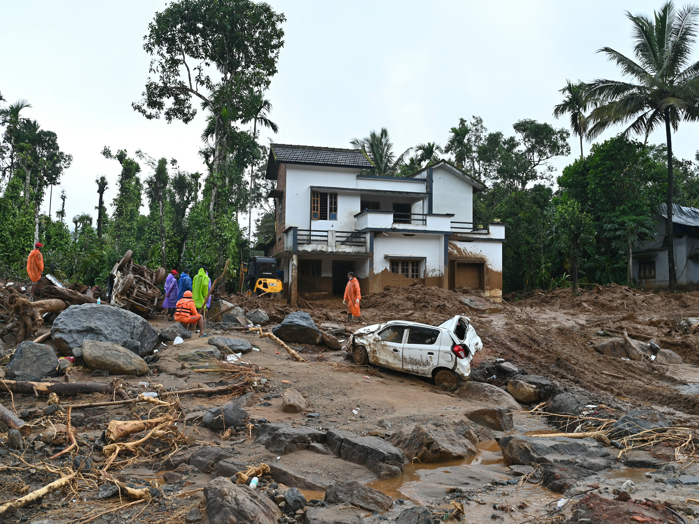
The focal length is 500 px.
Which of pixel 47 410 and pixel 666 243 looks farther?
pixel 666 243

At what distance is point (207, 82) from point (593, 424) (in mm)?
25141

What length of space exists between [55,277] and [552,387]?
66.0 ft

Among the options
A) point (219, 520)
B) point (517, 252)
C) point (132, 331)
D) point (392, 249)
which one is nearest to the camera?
point (219, 520)

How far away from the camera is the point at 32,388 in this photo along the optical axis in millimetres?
7648

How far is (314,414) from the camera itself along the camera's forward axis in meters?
8.21

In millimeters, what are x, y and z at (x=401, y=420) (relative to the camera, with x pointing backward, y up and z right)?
(-8370, -2654, 866)

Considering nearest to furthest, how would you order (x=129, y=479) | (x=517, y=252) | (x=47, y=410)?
(x=129, y=479) < (x=47, y=410) < (x=517, y=252)

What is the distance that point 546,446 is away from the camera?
6.91 m

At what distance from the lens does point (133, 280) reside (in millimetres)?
14838

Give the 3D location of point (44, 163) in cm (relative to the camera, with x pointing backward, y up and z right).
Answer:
(-3834, 748, -2313)

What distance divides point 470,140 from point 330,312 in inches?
1079

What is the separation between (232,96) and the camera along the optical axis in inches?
1010

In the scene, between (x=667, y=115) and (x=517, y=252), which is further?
(x=517, y=252)

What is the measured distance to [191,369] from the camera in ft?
32.6

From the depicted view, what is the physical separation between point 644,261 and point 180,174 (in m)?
36.4

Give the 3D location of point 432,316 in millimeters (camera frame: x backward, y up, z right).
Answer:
(-17752, -1958, 2958)

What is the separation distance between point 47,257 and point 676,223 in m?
33.9

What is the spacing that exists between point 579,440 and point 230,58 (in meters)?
25.4

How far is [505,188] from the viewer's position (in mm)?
37692

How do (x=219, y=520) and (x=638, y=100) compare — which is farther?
(x=638, y=100)

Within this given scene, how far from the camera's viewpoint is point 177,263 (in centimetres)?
2676

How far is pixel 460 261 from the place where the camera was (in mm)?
25382
